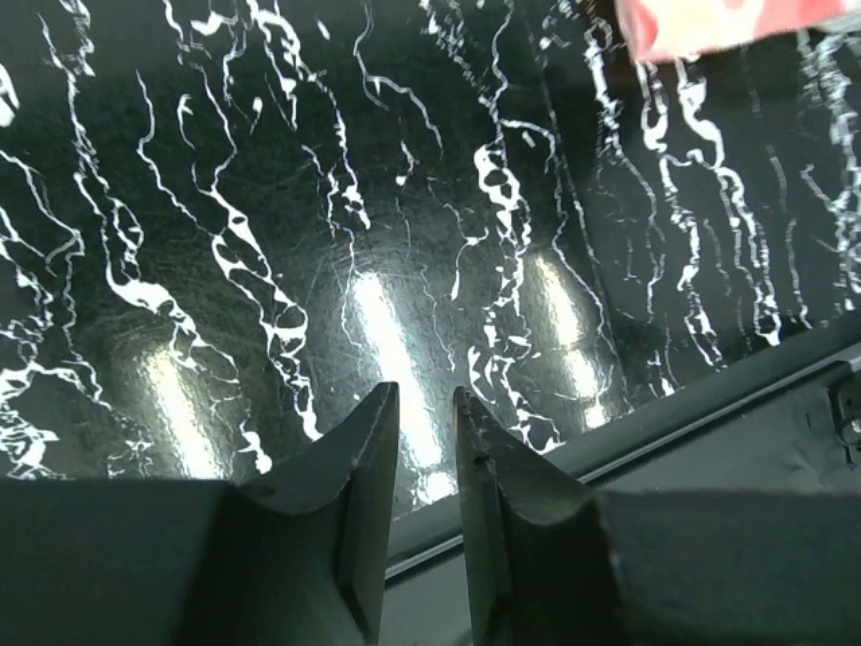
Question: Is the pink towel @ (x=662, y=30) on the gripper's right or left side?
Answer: From the hand's current position, the pink towel is to the right.

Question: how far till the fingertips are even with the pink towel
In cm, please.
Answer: The remaining forward travel before the fingers are even with the pink towel is 22.4 cm.

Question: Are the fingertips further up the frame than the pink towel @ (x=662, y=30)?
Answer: No.

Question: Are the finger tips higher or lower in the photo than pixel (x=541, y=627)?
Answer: The finger tips are higher in the photo.

